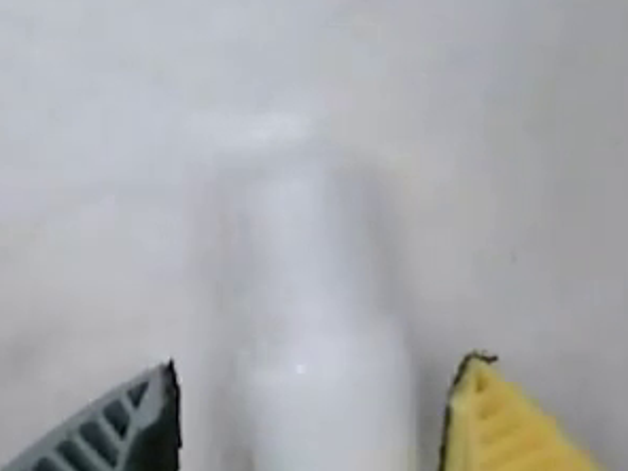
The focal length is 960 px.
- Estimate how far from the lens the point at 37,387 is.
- 14.3 centimetres.
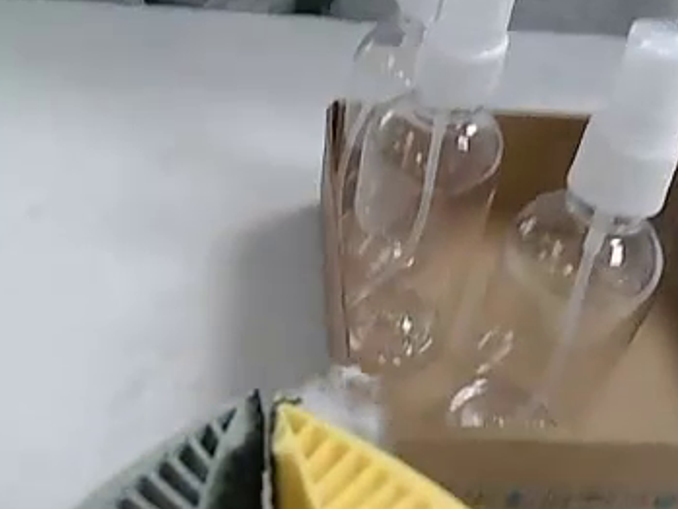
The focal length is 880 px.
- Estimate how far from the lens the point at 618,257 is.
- 21.9 centimetres.
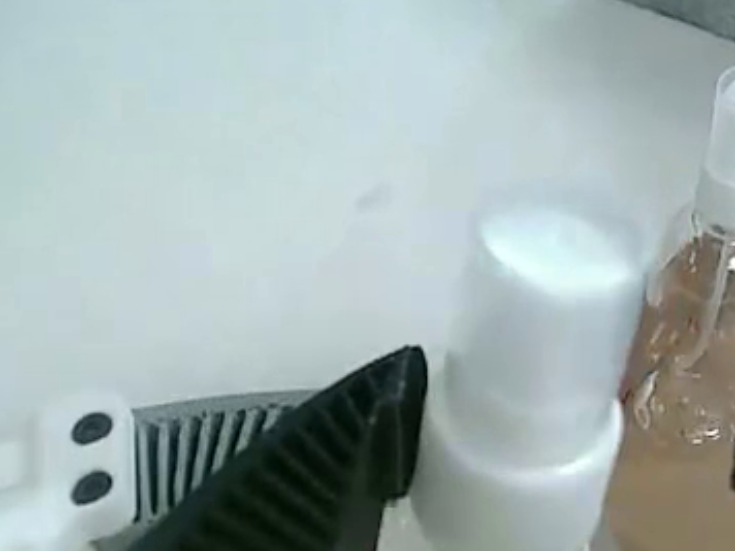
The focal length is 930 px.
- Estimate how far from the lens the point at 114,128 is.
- 54.5 centimetres.
